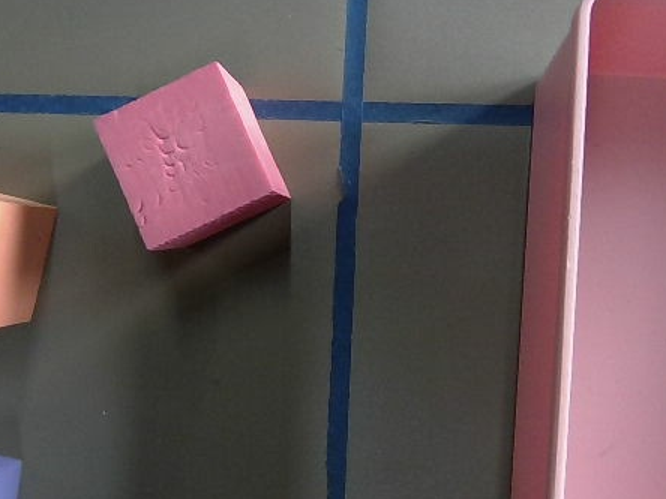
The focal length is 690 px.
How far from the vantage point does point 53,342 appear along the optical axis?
13.92 inches

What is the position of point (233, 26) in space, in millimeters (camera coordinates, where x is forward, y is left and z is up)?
(344, 50, 113)

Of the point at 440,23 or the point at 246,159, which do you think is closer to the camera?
the point at 246,159

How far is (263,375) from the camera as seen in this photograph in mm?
347

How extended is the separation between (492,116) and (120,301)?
20.7 cm

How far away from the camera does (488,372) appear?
0.340m

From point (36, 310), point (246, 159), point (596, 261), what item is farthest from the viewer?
point (36, 310)

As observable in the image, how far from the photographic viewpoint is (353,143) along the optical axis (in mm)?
341

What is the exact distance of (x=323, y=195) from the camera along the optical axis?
34.3 cm

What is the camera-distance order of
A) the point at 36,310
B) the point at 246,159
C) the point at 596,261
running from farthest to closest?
the point at 36,310, the point at 596,261, the point at 246,159

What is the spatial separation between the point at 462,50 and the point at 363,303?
5.23 inches

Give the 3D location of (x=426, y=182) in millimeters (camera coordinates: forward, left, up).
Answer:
(340, -46, 33)

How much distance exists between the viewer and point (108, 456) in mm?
353

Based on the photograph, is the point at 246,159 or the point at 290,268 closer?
the point at 246,159

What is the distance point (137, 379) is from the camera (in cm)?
35.1

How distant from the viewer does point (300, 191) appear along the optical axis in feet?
1.127

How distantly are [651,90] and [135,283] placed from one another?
0.268 meters

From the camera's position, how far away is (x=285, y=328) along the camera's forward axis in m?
0.346

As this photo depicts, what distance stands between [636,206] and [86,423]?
0.291 m

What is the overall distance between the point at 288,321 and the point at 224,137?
0.341ft

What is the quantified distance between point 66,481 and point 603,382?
270 mm

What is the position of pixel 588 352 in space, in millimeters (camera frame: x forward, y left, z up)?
(334, -120, -48)
